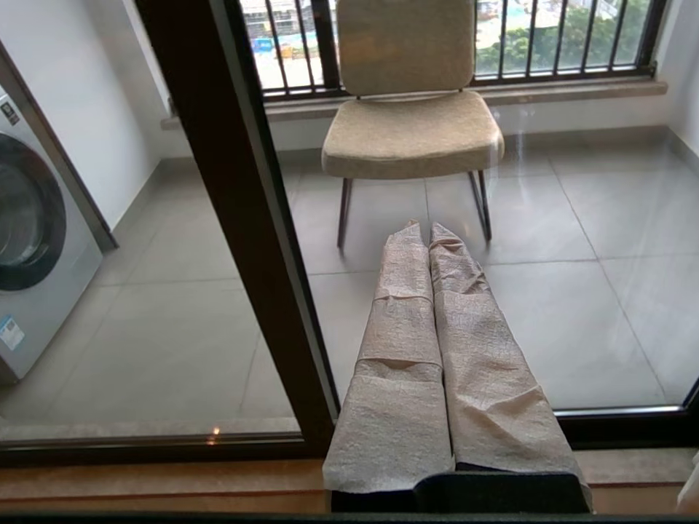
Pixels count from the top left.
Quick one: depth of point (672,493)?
Around 0.943 m
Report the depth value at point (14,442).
Around 1.271 m
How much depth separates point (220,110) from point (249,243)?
Around 0.128 m
